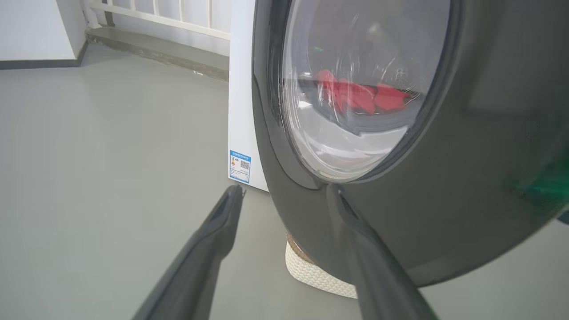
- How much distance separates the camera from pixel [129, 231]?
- 56.5 centimetres
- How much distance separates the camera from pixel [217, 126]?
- 100.3 centimetres
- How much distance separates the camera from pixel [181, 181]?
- 72.7 centimetres
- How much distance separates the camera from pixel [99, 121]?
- 89.2 centimetres
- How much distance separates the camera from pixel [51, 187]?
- 61.7 centimetres
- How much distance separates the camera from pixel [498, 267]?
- 67.8 centimetres
